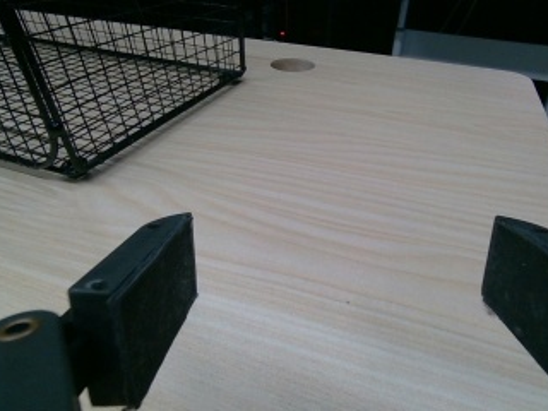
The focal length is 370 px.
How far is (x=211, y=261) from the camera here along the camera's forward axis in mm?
178

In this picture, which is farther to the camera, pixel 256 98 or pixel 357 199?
pixel 256 98

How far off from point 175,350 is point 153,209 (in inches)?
3.58

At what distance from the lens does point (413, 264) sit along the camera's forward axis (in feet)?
0.565

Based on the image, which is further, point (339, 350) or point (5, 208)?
point (5, 208)

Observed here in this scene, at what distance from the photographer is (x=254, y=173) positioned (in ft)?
0.778

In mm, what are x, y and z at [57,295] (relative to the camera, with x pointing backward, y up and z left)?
(-166, -38, 92)

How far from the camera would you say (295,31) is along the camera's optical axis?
2.178 meters

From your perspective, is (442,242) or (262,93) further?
(262,93)

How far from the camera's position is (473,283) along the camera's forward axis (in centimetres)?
16.1

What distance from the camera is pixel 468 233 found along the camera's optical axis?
0.187m

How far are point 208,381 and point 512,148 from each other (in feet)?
0.838

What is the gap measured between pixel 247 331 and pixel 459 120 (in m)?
0.250

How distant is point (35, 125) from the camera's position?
282 mm

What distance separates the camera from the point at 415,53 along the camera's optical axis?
5.641 feet

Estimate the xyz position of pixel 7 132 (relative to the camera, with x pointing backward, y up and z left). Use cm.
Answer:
(-26.7, 5.0, 18.1)

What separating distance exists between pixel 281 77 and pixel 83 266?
0.271m
